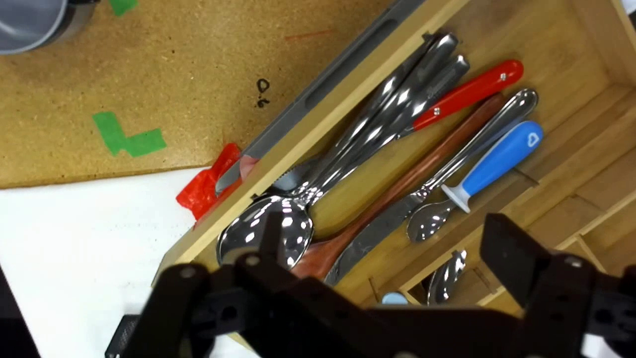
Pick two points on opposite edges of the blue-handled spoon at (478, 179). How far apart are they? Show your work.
Actual span ≈ 12.3 cm
Edge pixels: (409, 237), (541, 128)
Span in pixels = √((541 - 409)² + (237 - 128)²) = 171 px
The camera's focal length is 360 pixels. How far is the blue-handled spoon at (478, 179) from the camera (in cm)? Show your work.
Depth = focal length · actual span / span in pixels = 360 · 12.3 / 171 = 25.9 cm
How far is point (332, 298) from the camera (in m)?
0.090
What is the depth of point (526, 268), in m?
0.128
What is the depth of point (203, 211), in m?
0.397
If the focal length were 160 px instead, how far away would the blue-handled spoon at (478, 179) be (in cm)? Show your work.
Depth = focal length · actual span / span in pixels = 160 · 12.3 / 171 = 11.5 cm
